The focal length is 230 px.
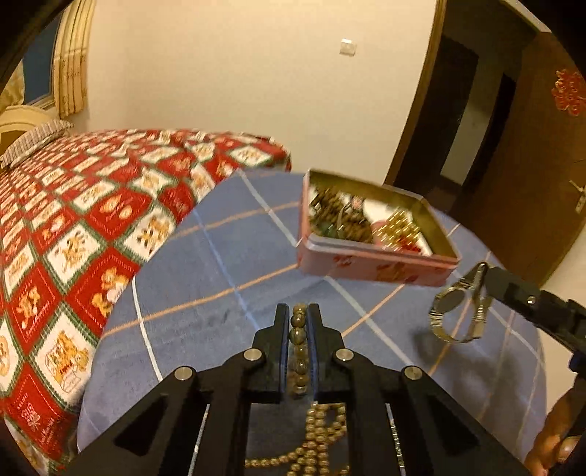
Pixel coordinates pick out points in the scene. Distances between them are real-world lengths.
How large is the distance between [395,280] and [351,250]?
7.4 centimetres

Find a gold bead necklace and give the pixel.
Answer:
(322,436)

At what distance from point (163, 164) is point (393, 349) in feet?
1.446

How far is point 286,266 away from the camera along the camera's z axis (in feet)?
0.761

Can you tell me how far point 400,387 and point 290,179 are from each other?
13.70 inches

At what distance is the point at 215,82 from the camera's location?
1.101m

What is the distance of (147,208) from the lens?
0.836ft

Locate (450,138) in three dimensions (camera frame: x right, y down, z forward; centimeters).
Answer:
(200.0, -147.0, 211.4)

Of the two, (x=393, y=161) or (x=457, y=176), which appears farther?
(x=457, y=176)

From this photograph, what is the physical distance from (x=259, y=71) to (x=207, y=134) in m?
0.949

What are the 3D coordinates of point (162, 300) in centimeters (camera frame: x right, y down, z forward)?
(-11.4, 4.1, 16.7)

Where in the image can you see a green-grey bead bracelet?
(299,339)

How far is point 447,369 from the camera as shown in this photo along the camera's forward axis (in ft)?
0.537

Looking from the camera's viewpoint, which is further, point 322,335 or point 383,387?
point 322,335

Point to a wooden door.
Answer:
(531, 165)

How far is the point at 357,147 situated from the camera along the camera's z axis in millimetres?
1238

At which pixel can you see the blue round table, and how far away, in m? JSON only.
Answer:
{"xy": [227, 278], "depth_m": 0.203}

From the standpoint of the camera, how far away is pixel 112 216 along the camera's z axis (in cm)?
23.0

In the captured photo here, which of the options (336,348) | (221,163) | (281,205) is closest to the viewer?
(336,348)

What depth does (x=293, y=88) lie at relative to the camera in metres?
1.074

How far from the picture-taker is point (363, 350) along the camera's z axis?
17.6 centimetres

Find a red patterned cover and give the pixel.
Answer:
(73,227)
